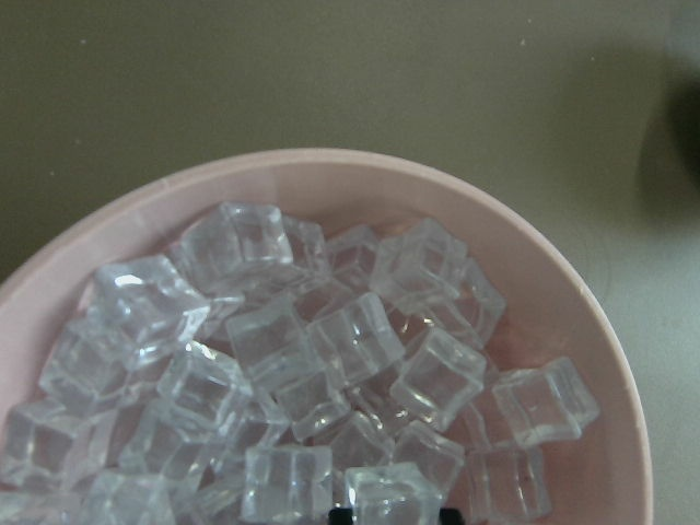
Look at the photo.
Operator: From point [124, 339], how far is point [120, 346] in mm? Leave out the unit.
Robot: 2
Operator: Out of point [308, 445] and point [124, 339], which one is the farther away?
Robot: point [308, 445]
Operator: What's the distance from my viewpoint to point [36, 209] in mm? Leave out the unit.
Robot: 195
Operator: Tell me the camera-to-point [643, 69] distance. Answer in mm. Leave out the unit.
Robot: 294
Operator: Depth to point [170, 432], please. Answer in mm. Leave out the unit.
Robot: 160
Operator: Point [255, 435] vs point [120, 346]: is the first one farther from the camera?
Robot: Yes
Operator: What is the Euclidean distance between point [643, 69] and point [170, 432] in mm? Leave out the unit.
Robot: 313
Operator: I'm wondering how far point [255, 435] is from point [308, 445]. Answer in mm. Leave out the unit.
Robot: 19
